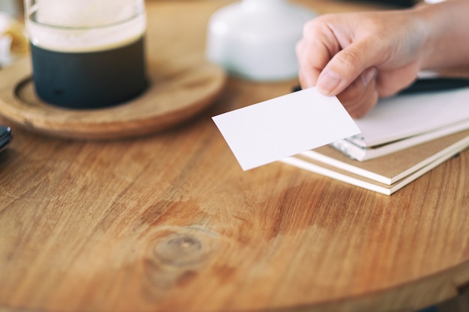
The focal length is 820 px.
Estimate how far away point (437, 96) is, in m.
0.671
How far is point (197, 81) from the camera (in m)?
0.717
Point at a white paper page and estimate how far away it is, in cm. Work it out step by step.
Pixel: (284, 126)
Endpoints: (224, 137), (348, 114)
Span in pixels = √((348 - 224)² + (137 - 114)²) = 126 px
True span ≈ 8.6 cm
Distance = focal length · true span / span in pixels = 820 · 8.6 / 126 = 56.0 cm
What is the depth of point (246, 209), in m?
0.559
